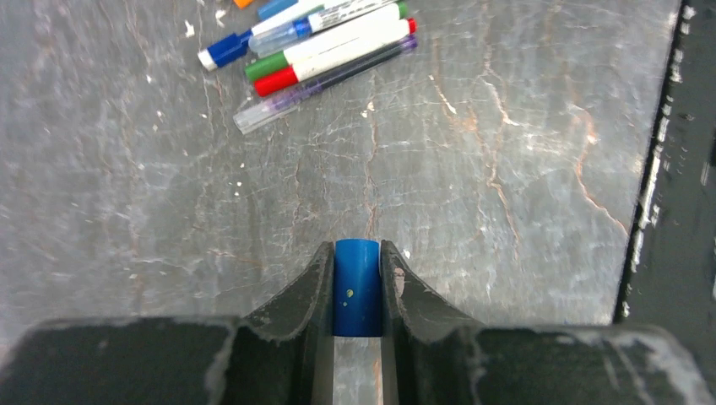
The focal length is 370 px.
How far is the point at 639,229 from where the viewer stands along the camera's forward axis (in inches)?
10.59

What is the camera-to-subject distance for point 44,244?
26.1 centimetres

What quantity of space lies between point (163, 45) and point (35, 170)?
12.9 centimetres

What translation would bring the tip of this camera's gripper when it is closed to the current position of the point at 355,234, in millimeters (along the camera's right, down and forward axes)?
(-4, 4, 116)

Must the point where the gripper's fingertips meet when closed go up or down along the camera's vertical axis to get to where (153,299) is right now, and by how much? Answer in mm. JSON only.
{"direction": "down", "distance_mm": 51}

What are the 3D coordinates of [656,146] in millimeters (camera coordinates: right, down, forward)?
(218, -43, 269)

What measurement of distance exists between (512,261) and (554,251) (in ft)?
0.105

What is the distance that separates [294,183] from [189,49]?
12.3 cm

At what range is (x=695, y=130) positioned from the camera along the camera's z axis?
270mm

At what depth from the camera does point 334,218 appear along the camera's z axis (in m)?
0.265

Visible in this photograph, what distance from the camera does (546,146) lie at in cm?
26.8

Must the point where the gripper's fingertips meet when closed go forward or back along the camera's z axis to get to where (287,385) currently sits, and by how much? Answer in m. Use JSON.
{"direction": "back", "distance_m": 0.095}

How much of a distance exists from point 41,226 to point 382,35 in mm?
281

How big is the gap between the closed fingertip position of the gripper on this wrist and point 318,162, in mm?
129

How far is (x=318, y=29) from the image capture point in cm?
25.0

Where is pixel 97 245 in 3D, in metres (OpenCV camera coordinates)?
(-0.193, 0.031, 0.262)

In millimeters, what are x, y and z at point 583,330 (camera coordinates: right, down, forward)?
(21, 12, 35)

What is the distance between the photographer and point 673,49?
269mm

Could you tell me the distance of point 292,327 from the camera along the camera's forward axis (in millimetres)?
69

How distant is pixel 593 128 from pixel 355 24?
0.190 metres

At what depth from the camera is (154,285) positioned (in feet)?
0.862

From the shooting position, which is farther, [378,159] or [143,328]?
[378,159]

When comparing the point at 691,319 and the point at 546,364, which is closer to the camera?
the point at 546,364

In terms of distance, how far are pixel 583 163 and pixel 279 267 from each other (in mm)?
236
